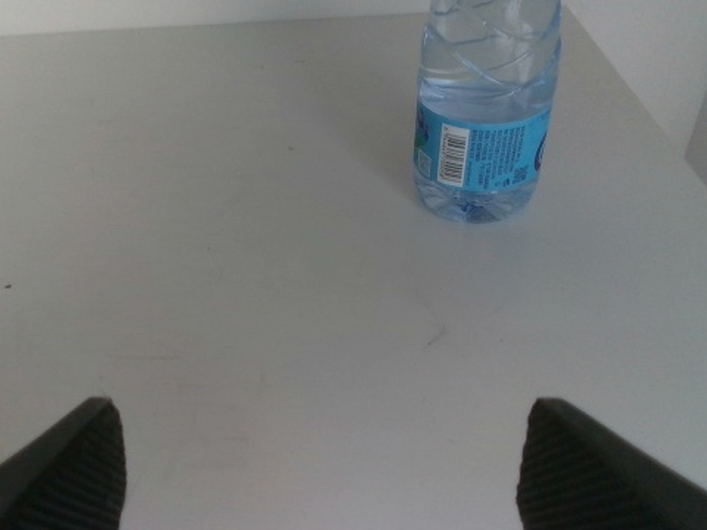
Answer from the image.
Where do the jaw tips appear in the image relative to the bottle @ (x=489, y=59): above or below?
The jaw tips appear below the bottle @ (x=489, y=59) in the image.

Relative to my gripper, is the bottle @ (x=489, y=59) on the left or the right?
Confirmed: right.

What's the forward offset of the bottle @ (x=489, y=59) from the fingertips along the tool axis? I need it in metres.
0.213 m.

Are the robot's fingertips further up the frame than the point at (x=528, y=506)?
Yes.

